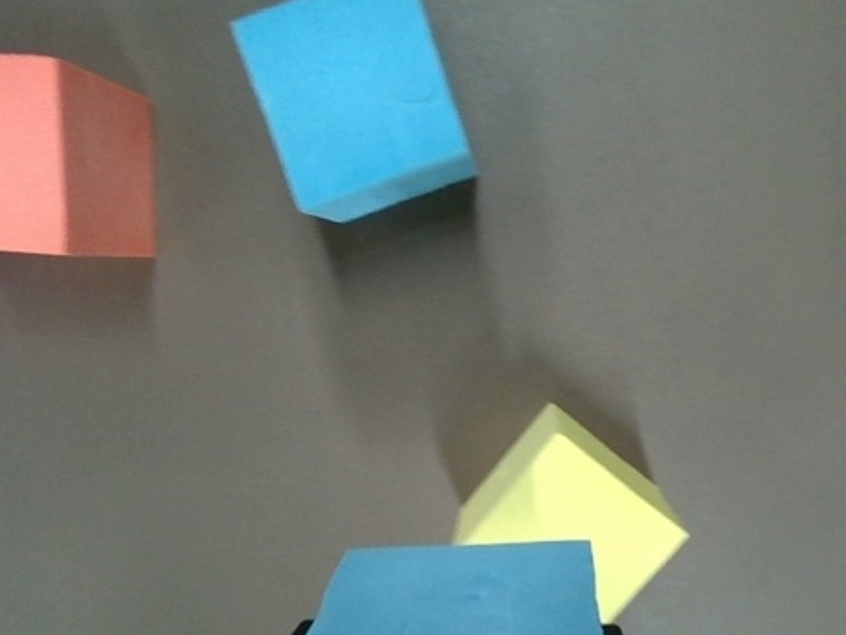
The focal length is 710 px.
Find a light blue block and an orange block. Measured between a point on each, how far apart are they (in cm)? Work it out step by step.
Light blue block: at (344, 66), depth ≈ 22.4 cm
Orange block: at (30, 147), depth ≈ 22.9 cm
Difference in the image plane ≈ 10.6 cm
Depth difference = 22.9 - 22.4 = 0.5 cm
Distance = √(difference in the image plane² + depth difference²) = √(10.6² + 0.5²) = 10.6 cm
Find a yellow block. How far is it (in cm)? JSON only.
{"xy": [560, 487], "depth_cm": 25.1}
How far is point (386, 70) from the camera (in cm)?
22.5
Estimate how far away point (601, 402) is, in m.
0.305
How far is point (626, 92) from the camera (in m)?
0.280
